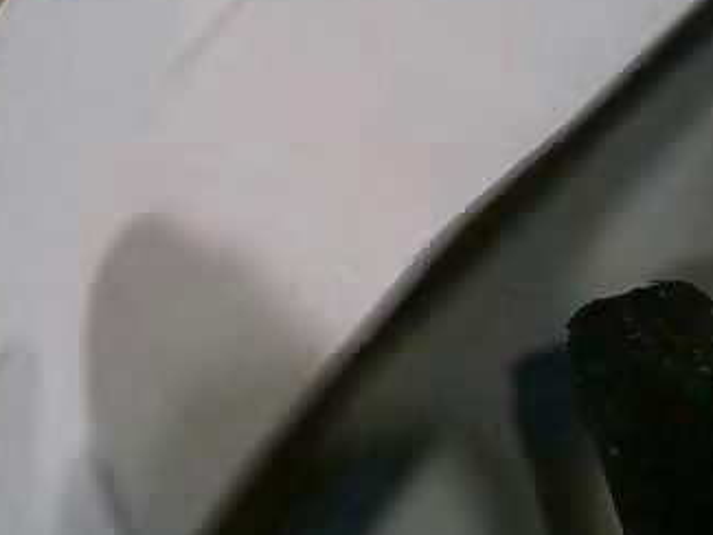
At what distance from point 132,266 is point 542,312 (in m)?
0.065

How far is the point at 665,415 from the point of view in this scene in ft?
0.274

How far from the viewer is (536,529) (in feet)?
0.338

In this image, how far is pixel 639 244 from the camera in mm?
108

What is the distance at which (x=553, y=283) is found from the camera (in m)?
0.110

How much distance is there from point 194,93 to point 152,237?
25mm

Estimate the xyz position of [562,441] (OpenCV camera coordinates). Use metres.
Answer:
(0.023, 0.020, 0.105)

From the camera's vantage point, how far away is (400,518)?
0.113 metres

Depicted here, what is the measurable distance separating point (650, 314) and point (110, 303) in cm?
8.4

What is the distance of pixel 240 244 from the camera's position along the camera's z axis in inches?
4.93

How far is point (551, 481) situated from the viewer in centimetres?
10.4

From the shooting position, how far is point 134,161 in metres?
0.147

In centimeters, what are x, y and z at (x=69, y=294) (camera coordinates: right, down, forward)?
(-5.0, 0.5, 14.7)

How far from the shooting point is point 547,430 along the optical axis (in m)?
0.107

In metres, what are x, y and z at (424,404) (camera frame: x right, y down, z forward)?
(0.008, 0.017, 0.115)

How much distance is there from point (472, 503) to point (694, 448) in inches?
1.37
